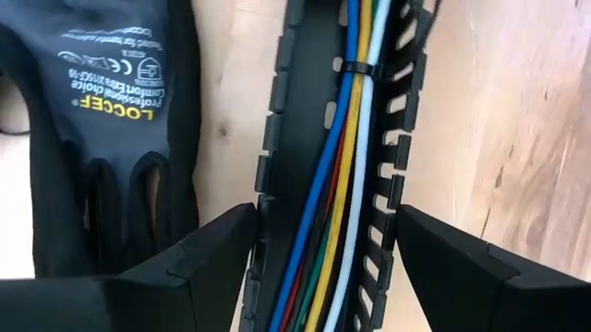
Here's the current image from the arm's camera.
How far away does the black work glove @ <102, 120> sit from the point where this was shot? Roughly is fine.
5in
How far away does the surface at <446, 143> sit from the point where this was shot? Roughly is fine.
6in
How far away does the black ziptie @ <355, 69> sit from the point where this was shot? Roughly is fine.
4in
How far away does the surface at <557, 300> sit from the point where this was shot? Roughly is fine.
2in
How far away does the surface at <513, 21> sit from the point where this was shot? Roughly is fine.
6in
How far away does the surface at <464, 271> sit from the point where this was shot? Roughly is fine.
3in
